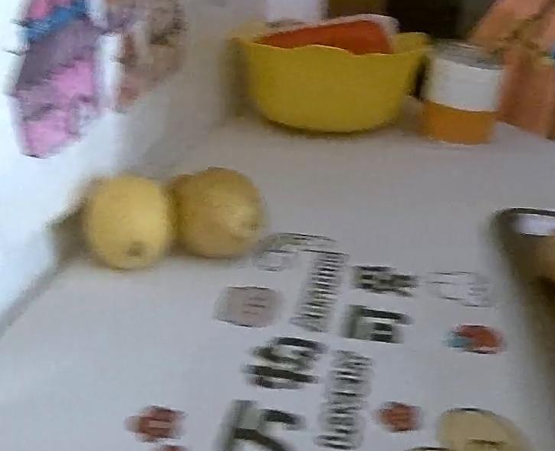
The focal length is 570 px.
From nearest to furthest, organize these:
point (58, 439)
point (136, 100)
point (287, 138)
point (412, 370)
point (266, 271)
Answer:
point (58, 439), point (412, 370), point (266, 271), point (136, 100), point (287, 138)

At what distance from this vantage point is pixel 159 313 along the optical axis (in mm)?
313

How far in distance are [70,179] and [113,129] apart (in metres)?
0.05

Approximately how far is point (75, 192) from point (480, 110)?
1.350 feet

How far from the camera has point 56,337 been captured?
290 mm

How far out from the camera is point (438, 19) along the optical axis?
34.57 inches

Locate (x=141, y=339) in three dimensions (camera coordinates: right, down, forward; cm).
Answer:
(-7.3, 5.7, 29.1)

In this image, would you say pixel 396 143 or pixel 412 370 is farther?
pixel 396 143

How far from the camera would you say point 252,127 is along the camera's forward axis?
611 millimetres

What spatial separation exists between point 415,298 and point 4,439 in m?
0.24

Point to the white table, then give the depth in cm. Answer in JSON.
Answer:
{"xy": [395, 186], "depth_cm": 48.2}

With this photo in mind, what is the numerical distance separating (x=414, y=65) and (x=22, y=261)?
0.41 metres

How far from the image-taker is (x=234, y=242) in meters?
0.34

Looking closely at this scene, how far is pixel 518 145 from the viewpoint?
610 millimetres

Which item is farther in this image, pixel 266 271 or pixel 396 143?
pixel 396 143

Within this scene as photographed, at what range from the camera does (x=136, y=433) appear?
0.23 metres

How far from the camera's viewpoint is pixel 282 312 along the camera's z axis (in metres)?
0.32

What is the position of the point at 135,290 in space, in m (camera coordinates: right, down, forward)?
(-0.086, 0.036, 0.332)
